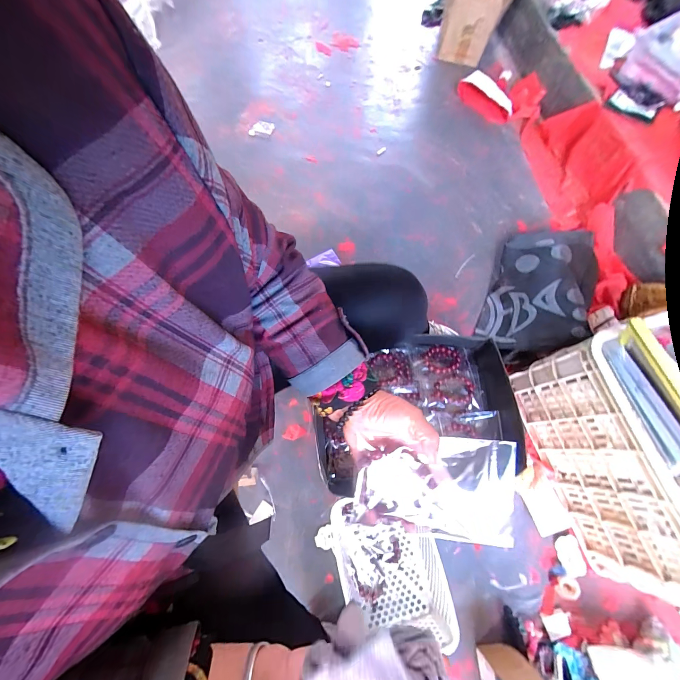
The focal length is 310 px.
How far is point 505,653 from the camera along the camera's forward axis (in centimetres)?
62.4

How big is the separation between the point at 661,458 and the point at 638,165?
2.783ft

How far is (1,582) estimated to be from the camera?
117mm

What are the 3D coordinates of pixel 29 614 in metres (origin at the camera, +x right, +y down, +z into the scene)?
(-0.159, 0.141, 0.157)

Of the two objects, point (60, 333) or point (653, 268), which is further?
point (653, 268)

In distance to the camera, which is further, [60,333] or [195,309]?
[195,309]

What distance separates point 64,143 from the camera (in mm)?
125

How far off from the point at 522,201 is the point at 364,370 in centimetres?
101.3

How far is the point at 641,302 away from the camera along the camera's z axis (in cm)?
89.0

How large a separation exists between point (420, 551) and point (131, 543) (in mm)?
682

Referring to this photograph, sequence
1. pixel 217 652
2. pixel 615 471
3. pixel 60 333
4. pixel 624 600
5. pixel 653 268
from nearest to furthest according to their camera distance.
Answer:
pixel 60 333
pixel 217 652
pixel 615 471
pixel 624 600
pixel 653 268

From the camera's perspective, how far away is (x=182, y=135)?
15.8 centimetres

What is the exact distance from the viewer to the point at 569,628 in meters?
0.653

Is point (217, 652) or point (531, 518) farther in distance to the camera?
point (531, 518)

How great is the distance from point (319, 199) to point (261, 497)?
2.955 ft

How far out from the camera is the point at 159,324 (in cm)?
18.7

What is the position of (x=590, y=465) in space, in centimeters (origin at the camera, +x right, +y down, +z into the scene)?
(53.1, 26.7, 65.1)

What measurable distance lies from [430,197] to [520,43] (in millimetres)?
726

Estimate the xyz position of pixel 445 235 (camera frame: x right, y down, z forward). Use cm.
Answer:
(34.0, -33.9, 99.1)

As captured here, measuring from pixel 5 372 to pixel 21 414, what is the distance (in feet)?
0.064

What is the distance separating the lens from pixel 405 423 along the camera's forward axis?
0.323 metres

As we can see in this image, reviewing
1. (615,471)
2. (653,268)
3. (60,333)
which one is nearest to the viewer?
(60,333)

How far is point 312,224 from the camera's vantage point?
100.0 cm
